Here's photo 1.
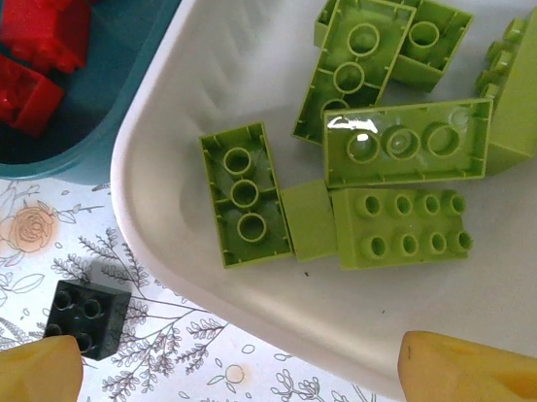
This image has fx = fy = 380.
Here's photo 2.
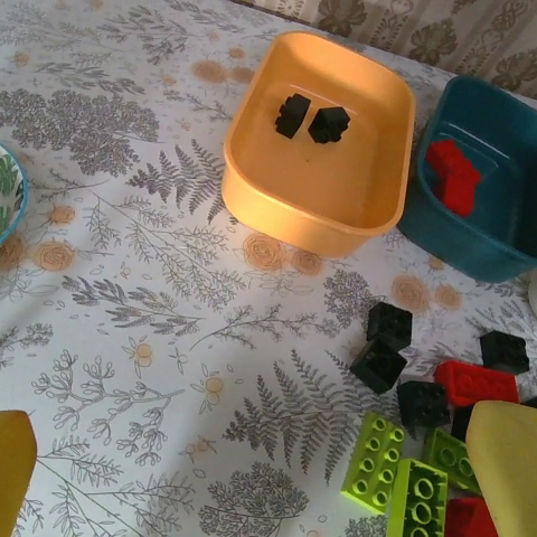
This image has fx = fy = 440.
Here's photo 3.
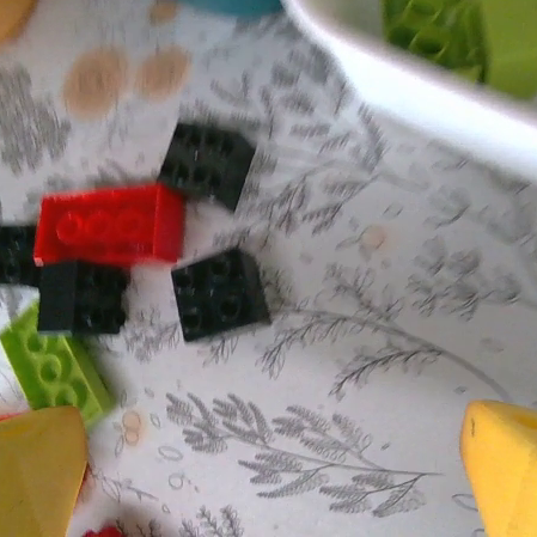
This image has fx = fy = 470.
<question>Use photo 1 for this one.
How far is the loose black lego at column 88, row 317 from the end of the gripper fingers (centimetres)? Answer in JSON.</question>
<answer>{"result_cm": 11.1}</answer>
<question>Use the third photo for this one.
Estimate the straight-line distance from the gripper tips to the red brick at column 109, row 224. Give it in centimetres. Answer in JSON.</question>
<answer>{"result_cm": 13.9}</answer>
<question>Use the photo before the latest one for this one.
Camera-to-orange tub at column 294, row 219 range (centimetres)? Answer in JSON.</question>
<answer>{"result_cm": 35.1}</answer>
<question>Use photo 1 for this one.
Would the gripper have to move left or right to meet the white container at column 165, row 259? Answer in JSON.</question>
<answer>{"result": "left"}</answer>
